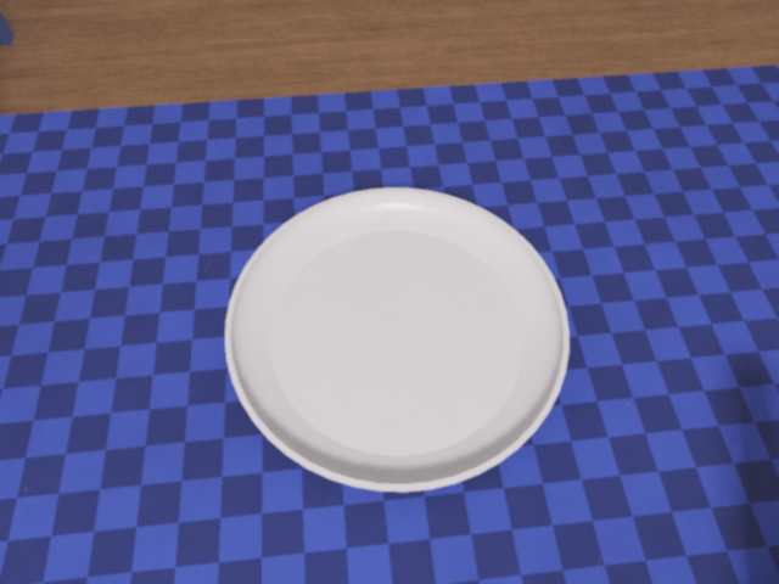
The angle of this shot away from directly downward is 32°.
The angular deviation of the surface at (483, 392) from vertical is 90°.
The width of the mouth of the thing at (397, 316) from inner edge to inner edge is 0.154m.
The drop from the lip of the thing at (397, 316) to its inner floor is 0.014m.
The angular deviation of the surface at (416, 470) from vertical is 64°.
